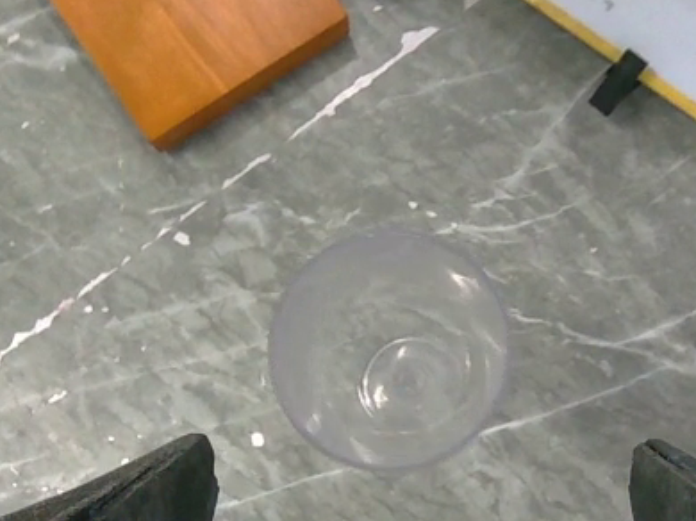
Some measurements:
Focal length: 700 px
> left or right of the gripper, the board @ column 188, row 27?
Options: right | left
left
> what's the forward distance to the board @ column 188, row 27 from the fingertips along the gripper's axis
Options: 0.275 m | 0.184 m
0.275 m
